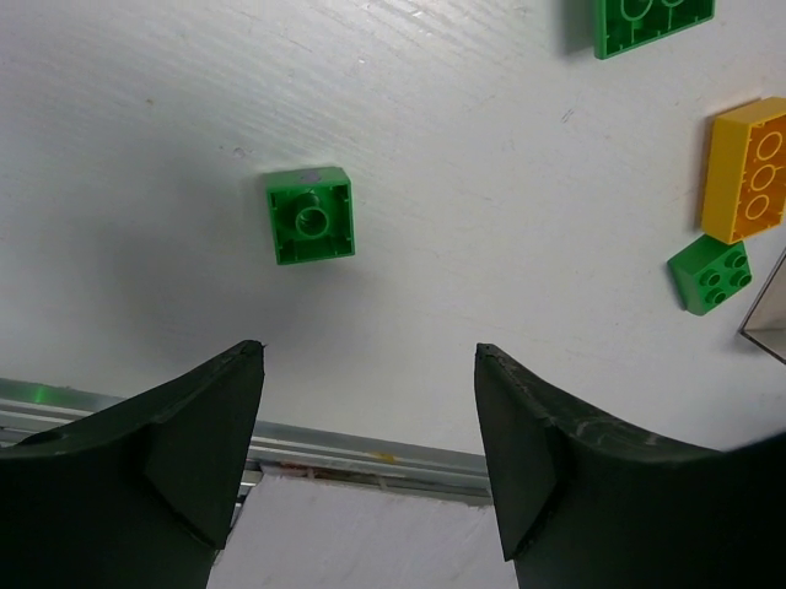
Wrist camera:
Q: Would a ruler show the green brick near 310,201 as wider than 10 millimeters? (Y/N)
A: Y.
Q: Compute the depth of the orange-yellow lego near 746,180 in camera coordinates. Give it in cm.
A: It's roughly 23.5 centimeters from the lens.
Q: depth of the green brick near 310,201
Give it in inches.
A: I'd estimate 7.2 inches.
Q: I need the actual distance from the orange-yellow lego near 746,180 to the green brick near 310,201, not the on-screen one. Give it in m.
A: About 0.214 meters, straight-line.
